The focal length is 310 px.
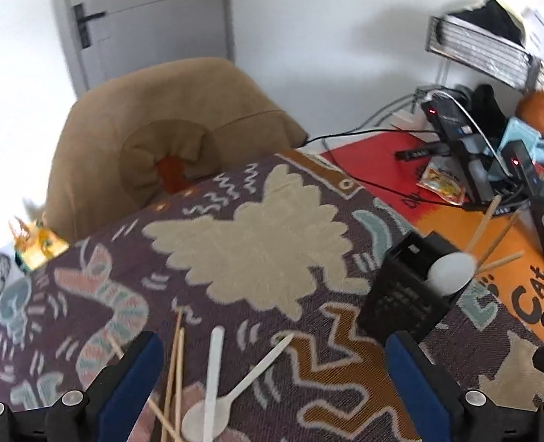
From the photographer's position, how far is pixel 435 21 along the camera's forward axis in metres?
0.505

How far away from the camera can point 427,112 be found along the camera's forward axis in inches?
18.12

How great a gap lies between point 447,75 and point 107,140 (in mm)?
844

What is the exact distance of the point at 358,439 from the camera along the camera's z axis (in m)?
0.229

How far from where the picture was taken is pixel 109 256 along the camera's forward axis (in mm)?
394

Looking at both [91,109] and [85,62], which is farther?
[85,62]

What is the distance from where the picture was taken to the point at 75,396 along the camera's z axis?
6.3cm

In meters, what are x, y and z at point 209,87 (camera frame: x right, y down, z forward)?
(-0.125, -0.272, 0.571)

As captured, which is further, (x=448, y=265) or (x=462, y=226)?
(x=462, y=226)

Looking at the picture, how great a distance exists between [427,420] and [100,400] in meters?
0.095

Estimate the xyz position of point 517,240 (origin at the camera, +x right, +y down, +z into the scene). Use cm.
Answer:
(42.8, 2.2, 41.1)

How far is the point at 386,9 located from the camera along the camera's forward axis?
72.0 cm

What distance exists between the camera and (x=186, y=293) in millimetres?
352

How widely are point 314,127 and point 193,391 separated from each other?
120.9cm

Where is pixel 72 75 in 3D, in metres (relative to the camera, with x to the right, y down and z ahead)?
(-0.928, -0.710, 1.103)

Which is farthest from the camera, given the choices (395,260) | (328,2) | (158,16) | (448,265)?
(158,16)

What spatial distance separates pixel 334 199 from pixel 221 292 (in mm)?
227

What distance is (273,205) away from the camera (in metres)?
0.458

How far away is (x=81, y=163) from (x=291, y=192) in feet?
1.328

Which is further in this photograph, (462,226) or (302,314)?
(462,226)

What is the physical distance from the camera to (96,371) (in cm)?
27.4

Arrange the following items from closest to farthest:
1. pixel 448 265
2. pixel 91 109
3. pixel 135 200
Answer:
1. pixel 448 265
2. pixel 91 109
3. pixel 135 200

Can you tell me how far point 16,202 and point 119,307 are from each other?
4.924ft
